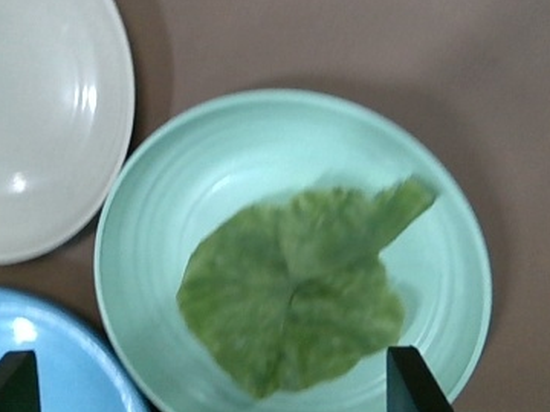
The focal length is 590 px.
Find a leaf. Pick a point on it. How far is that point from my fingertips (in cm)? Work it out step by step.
Where the fingertips would meet: at (213, 354), depth ≈ 16.4 cm
Leaf: at (294, 284), depth ≈ 28.6 cm
Forward = object depth - fingertip depth = 28.6 - 16.4 = 12.2 cm
Right of the fingertips ≈ 3.1 cm
Down from the fingertips ≈ 1.0 cm
Straight-line distance = sqrt(forward^2 + right^2 + down^2) = sqrt(12.2^2 + 3.1^2 + 1.0^2) = 12.6 cm
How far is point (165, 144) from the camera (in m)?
0.285
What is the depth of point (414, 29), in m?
0.280
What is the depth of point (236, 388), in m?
0.313
